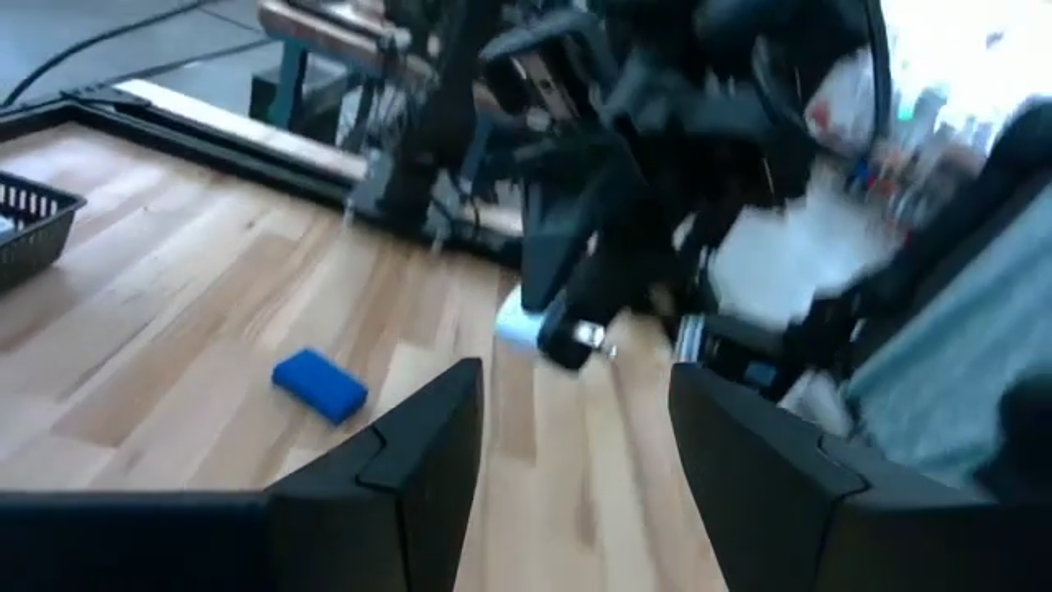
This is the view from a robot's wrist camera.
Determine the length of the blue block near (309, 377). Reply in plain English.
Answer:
The longest measurement of the blue block near (309, 377) is around 6 cm.
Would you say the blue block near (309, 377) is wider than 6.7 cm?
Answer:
no
